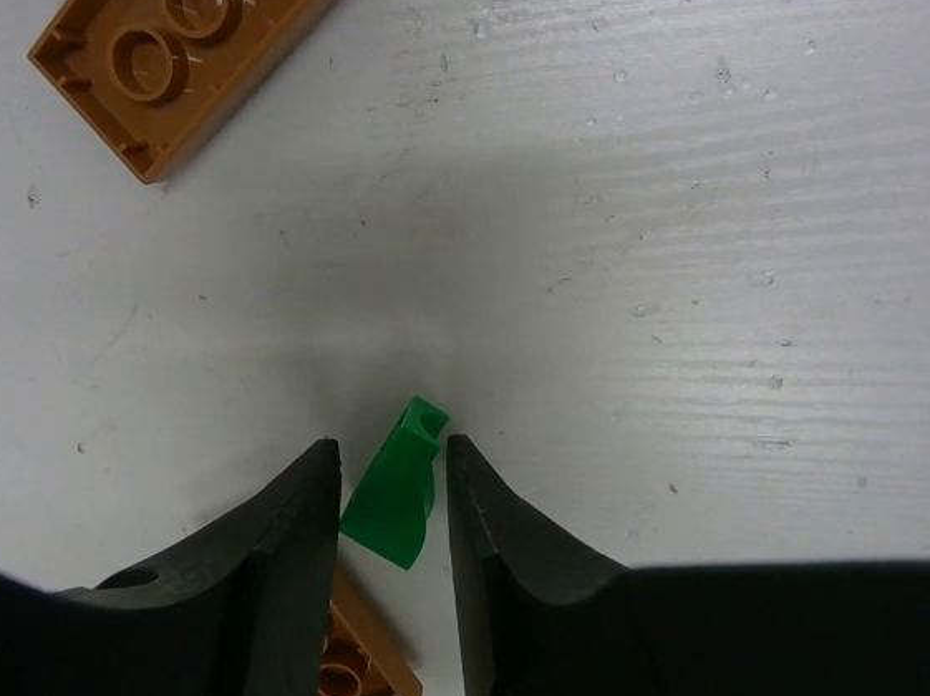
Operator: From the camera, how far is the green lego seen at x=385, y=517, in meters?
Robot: 0.144 m
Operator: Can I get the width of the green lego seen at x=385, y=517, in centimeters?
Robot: 1.5 cm
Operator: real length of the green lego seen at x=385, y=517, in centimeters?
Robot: 3.5 cm
